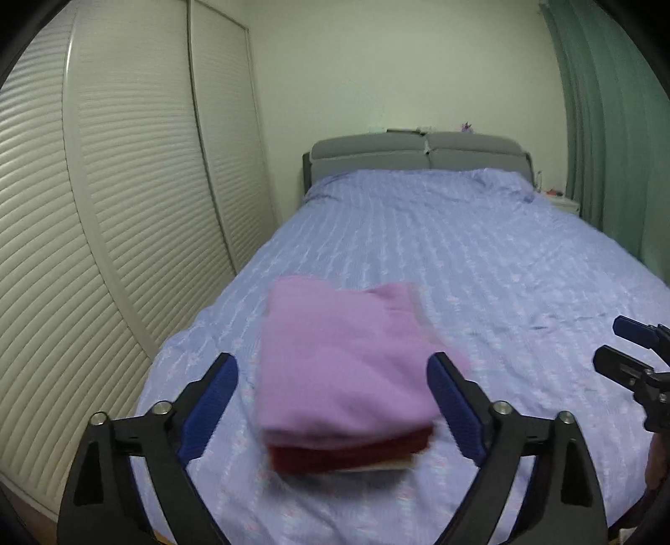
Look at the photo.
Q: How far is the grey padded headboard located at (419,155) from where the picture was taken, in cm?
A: approx. 167.7 centimeters
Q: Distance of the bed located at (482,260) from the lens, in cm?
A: approx. 64.9 centimeters
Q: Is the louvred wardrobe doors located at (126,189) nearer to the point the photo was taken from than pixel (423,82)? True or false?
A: true
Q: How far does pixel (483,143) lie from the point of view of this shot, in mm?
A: approx. 1547 millimeters
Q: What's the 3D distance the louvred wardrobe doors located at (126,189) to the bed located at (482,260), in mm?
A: approx. 1391 millimeters
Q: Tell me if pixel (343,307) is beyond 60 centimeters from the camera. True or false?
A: false
